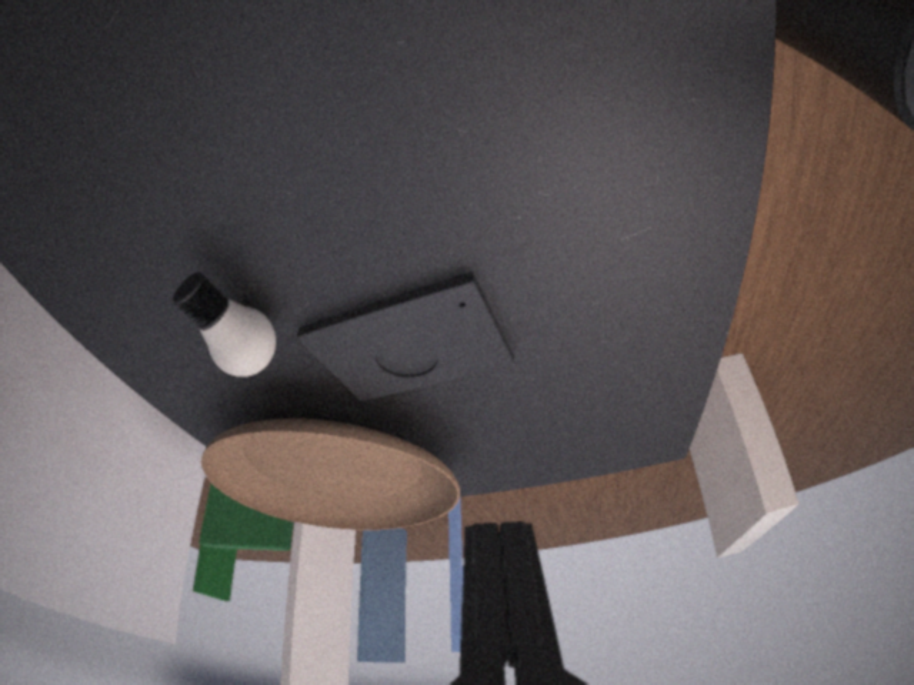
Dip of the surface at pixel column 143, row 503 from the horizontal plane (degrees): 90
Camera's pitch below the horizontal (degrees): 39
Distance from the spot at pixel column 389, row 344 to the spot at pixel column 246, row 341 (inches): 3.8
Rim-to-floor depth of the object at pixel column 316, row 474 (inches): 1.2
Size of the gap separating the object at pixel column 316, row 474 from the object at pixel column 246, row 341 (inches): 2.9
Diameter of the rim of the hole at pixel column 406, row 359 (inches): 1.7
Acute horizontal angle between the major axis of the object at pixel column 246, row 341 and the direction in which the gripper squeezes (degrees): 71
